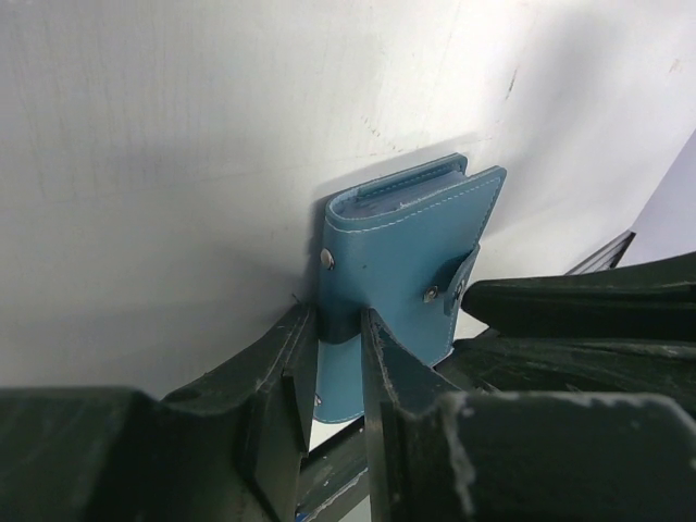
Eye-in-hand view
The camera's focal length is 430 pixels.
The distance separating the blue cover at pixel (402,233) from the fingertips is 3.6cm.
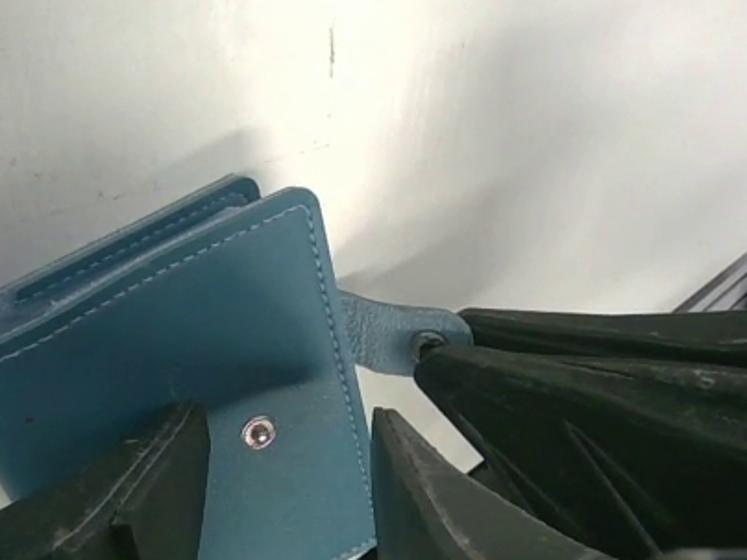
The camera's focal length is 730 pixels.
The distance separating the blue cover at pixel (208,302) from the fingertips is 2.9cm.
